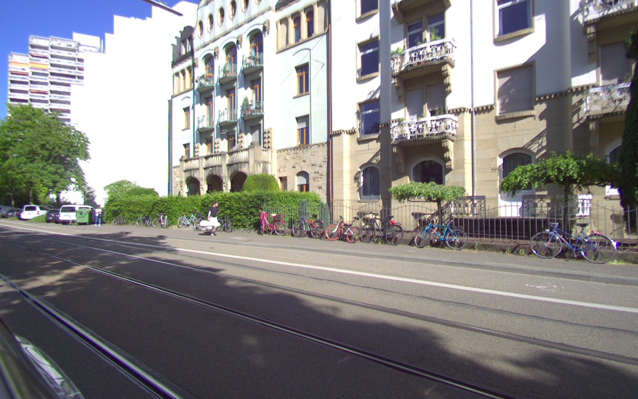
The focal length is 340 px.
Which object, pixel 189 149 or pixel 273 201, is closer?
pixel 273 201

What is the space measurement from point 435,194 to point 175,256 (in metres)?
9.17

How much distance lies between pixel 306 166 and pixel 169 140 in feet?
78.5

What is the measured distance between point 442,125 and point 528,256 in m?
8.91

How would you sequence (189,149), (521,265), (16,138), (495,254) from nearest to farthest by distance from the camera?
(521,265), (495,254), (189,149), (16,138)

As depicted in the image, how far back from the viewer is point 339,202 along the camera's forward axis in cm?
2030

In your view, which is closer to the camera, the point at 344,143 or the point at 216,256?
the point at 216,256

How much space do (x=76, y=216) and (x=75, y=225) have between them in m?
0.76

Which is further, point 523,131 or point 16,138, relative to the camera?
point 16,138

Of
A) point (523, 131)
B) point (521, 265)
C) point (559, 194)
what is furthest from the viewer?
point (523, 131)

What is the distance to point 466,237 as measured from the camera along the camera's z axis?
39.4 ft

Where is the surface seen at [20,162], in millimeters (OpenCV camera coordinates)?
(-33543, -4039, 37083)

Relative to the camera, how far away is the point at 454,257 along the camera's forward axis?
9.27 m

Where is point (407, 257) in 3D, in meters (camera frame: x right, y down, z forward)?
(2.45, 1.54, 9.32)

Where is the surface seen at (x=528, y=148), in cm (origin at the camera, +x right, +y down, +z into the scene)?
(907, -214, 1470)

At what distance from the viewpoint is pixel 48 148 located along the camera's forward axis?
1408 inches

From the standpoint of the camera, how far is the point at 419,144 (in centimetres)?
1688

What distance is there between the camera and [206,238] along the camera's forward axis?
16.1 meters

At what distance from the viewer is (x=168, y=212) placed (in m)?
21.7

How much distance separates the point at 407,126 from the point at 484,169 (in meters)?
4.02

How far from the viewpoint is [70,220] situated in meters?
28.4

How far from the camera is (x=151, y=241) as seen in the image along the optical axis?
50.9 ft

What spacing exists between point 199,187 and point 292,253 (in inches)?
720
